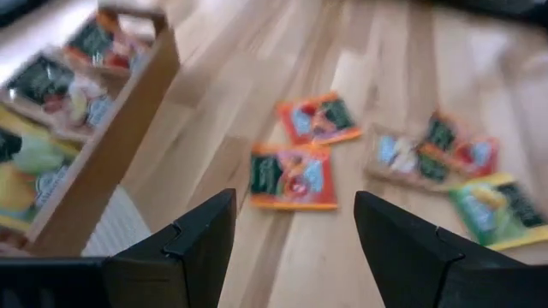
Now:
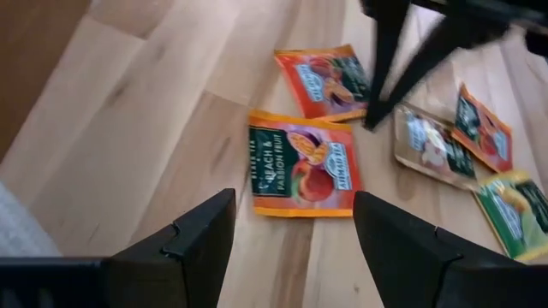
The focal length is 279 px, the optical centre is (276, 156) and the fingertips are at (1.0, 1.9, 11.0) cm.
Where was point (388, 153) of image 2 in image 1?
[361, 165]
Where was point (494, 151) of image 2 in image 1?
[470, 160]
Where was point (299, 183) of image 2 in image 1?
[283, 187]
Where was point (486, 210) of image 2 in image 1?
[457, 207]
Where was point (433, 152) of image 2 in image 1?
[403, 163]
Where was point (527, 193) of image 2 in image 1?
[505, 193]
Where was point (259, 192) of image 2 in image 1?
[255, 192]
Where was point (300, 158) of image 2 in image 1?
[285, 171]
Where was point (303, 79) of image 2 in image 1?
[295, 119]
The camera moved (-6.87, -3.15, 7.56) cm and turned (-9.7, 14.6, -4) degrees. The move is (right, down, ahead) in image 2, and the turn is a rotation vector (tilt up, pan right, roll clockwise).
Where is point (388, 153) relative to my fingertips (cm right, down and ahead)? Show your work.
Same point in image 1: (361, 165)
Lens distortion: small
Corrected for the turn = (361, 165) rotated by (9.7, -14.6, 4) degrees = (288, 121)
Shift in x = 288 - 388 = -100 px
Pixels from centre = 288 - 276 = 12 px
Depth = (focal length × move right - pixels from centre × move ahead) / shift = (279 × (-6.87) - 12 × 7.56) / (-100) = (-1916.73 - 90.72) / (-100) = -2007.45 / (-100) = 20.1 cm
Right of the camera = (x - centre x) × depth / focal length = (388 - 276) × 20.1 / 279 = 8.1 cm
Down from the camera = (y - centre y) × depth / focal length = (153 - 156) × 20.1 / 279 = -0.2 cm
Offset = (right, down, depth) - fingertips = (8.1, -0.2, 20.1) - (1.0, 1.9, 11.0) = (7.1, -2.1, 9.1) cm
Between the fingers? no
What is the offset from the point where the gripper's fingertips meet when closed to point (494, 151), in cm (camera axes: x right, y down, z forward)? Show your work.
Same point in image 1: (470, 160)
Lens distortion: small
Corrected for the turn = (470, 160) rotated by (9.7, -14.6, 4) degrees = (381, 124)
Shift in x = 381 - 494 = -113 px
Pixels from centre = 381 - 276 = 105 px
Depth = (focal length × move right - pixels from centre × move ahead) / shift = (279 × (-6.87) - 105 × 7.56) / (-113) = (-1916.73 - 793.8) / (-113) = -2710.53 / (-113) = 24.0 cm
Right of the camera ≈ 19.1 cm
Down from the camera ≈ -0.5 cm
Offset = (right, down, depth) - fingertips = (19.1, -0.5, 24.0) - (1.0, 1.9, 11.0) = (18.1, -2.4, 13.0) cm
Between the fingers? no
